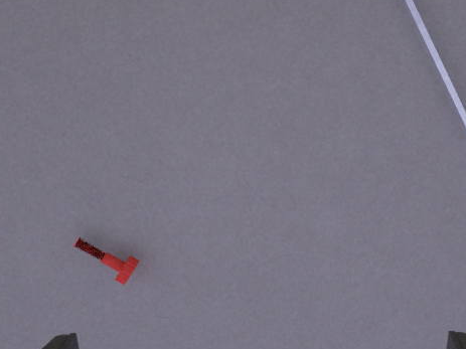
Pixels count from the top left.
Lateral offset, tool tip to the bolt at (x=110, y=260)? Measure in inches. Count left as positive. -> 3.3
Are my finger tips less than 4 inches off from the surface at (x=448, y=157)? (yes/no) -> no
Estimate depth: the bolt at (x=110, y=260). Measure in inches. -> 10.7
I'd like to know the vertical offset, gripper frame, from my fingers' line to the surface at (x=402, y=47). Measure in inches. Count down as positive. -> -2.6
